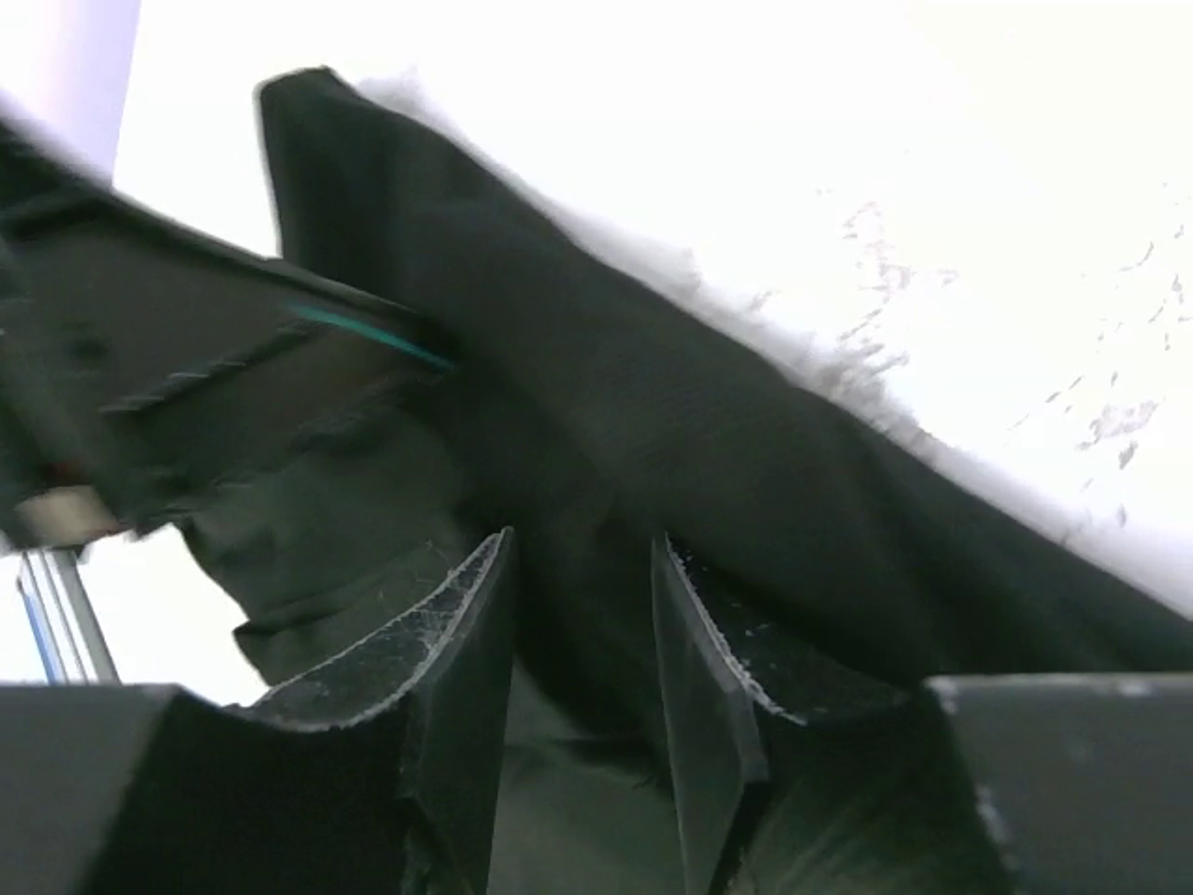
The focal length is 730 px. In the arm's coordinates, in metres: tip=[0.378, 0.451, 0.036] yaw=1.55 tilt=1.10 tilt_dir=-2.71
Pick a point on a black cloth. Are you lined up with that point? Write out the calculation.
Black cloth: pixel (603, 420)
Where the gripper would land if lowered straight down: (619, 547)
Offset right in the image ≈ -0.001 m
Offset up in the image ≈ 0.027 m
Image right, in the arm's axes = (cos(yaw), sin(yaw)) = (cos(1.55), sin(1.55)) = (0.021, 1.000)
Image up, in the arm's axes = (-sin(yaw), cos(yaw)) = (-1.000, 0.021)
Move = offset right × image right + offset up × image up = -0.001 × (0.021, 1.000) + 0.027 × (-1.000, 0.021) = (-0.027, 0.000) m
New position = tip + move = (0.378, 0.451) + (-0.027, 0.000) = (0.351, 0.451) m
Distance to move = √((-0.027)² + 0.000²) = 0.027 m
Lined up (within 0.02 m)? 0.027 ≥ 0.02, so no
